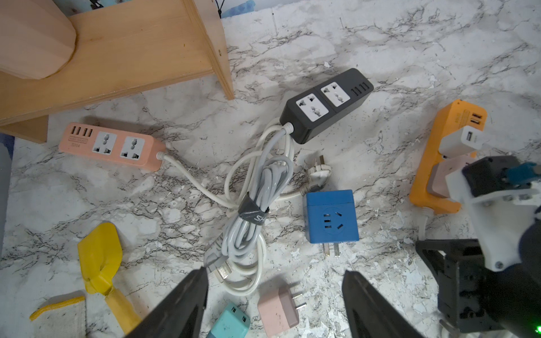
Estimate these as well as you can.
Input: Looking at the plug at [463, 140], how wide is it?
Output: Somewhere near 1.2 inches.
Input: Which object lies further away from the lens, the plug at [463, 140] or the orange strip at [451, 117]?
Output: That would be the orange strip.
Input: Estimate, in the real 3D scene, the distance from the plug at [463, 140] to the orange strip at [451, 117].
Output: roughly 2.6 inches
